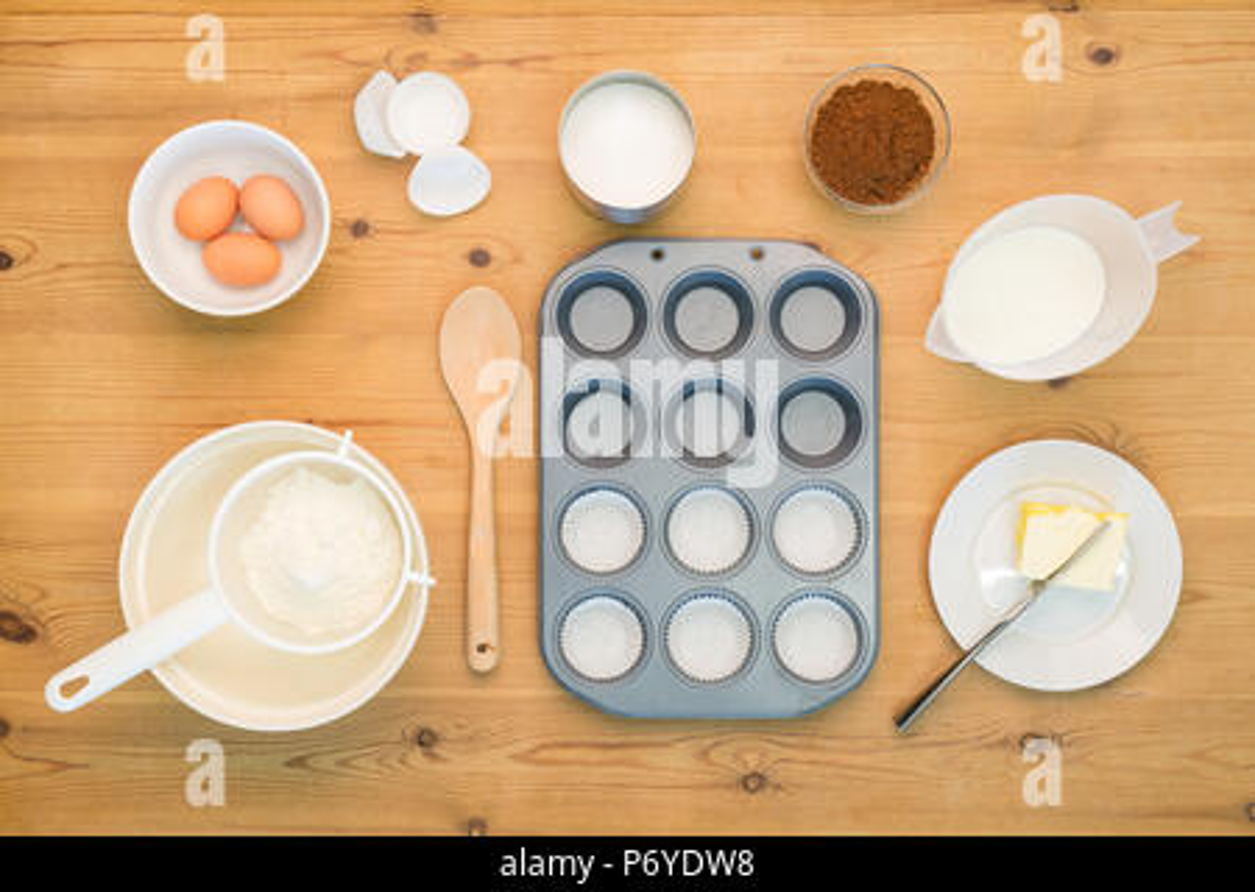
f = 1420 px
Operator: Can you tell whether the twelve cup muffin tray is broader than 0.2 m? Reply YES or NO.
Robot: YES.
Operator: How far from the camera would you say the white sieve is?
Robot: 0.968 m.
Operator: Find the true width of the white ceramic bowl at pixel (235,165).
Robot: 0.146 m.
Operator: bigger one? the twelve cup muffin tray vs the wooden spoon
Robot: The twelve cup muffin tray.
